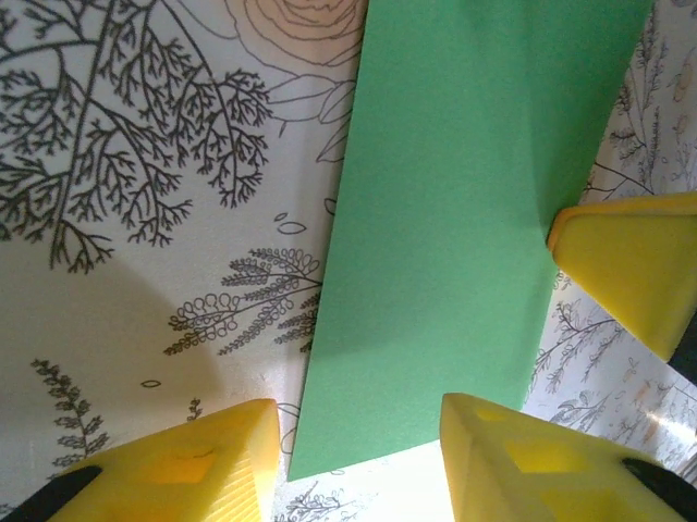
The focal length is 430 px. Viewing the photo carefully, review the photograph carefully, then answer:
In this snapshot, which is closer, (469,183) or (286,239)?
(286,239)

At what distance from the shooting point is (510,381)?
0.502 ft

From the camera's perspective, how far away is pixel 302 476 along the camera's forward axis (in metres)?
0.110

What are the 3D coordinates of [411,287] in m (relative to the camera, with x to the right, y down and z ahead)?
(0.015, 0.007, 0.110)

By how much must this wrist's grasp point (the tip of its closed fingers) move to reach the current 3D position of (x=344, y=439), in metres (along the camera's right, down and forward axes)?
(-0.004, 0.014, 0.020)

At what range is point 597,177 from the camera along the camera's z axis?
147 mm

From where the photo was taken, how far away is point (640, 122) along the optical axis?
0.152 meters

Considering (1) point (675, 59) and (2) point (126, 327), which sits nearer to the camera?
(2) point (126, 327)

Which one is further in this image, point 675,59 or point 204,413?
point 675,59

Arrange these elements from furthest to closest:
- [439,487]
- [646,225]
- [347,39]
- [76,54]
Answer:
[439,487]
[646,225]
[347,39]
[76,54]

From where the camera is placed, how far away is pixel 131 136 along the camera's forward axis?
0.065 meters

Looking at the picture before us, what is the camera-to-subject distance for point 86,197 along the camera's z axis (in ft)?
0.209

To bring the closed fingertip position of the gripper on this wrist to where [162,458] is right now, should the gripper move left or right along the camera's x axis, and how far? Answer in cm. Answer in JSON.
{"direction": "left", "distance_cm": 3.3}

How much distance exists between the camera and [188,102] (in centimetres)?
6.8

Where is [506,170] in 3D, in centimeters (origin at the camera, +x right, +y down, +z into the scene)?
(4.3, -2.5, 11.7)

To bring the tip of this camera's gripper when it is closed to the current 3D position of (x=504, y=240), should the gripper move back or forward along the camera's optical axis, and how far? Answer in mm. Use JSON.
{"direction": "forward", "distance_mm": 32}

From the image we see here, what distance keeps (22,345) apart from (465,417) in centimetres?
7.5

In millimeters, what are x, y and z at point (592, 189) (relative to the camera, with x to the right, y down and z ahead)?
(84, -25, 148)

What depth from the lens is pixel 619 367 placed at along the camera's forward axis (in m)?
0.220

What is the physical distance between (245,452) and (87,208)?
0.151 ft

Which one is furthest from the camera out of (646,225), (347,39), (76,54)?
(646,225)

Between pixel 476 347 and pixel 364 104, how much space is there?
85mm

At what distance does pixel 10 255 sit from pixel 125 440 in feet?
0.131

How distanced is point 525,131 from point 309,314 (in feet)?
0.255

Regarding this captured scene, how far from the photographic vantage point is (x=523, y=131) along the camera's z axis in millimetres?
116

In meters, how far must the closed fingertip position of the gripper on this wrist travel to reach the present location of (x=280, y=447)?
0.023

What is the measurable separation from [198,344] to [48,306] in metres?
0.026
